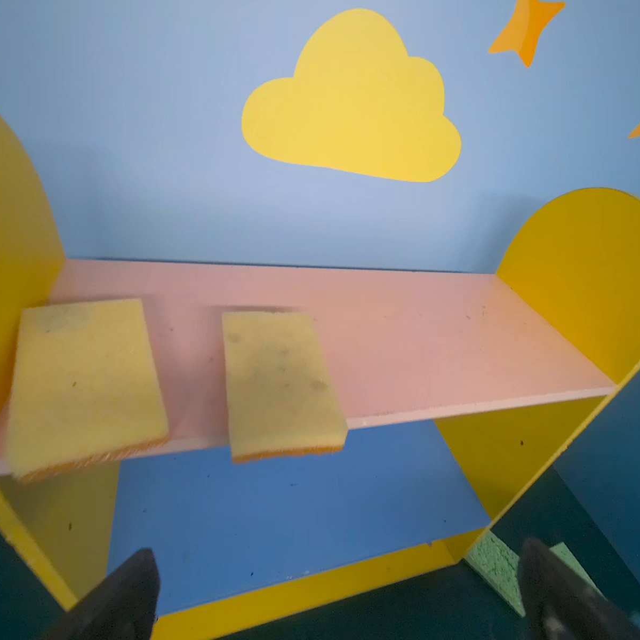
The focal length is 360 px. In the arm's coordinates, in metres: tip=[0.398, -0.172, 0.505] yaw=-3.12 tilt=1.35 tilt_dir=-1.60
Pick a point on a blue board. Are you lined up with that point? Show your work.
Blue board: at (242, 527)
Where the gripper would land if lowered vertically: below the picture
Error right in the picture ≈ -0.034 m
Error up in the picture ≈ 0.170 m
Picture right, in the arm's axes = (cos(yaw), sin(yaw)) = (cos(-3.12), sin(-3.12)) = (-1.000, -0.022)
Picture up, in the arm's axes = (-sin(yaw), cos(yaw)) = (0.022, -1.000)
Move = error right × picture right + error up × picture up = -0.034 × (-1.000, -0.022) + 0.170 × (0.022, -1.000) = (0.038, -0.169) m
Goal = tip + move = (0.398, -0.172) + (0.038, -0.169) = (0.436, -0.341) m
Length of the move = √(0.038² + (-0.169)²) = 0.173 m
Lined up (within 0.02 m)? 0.173 ≥ 0.02, so no
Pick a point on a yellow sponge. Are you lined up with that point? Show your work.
Yellow sponge: at (85, 403)
Where the gripper would land if lowered vertically: below the picture
Error right in the picture ≈ -0.121 m
Error up in the picture ≈ 0.097 m
Picture right, in the arm's axes = (cos(yaw), sin(yaw)) = (cos(-3.12), sin(-3.12)) = (-1.000, -0.022)
Picture up, in the arm's axes = (-sin(yaw), cos(yaw)) = (0.022, -1.000)
Move = error right × picture right + error up × picture up = -0.121 × (-1.000, -0.022) + 0.097 × (0.022, -1.000) = (0.123, -0.094) m
Goal = tip + move = (0.398, -0.172) + (0.123, -0.094) = (0.521, -0.266) m
Length of the move = √(0.123² + (-0.094)²) = 0.155 m
Lined up (within 0.02 m)? 0.155 ≥ 0.02, so no
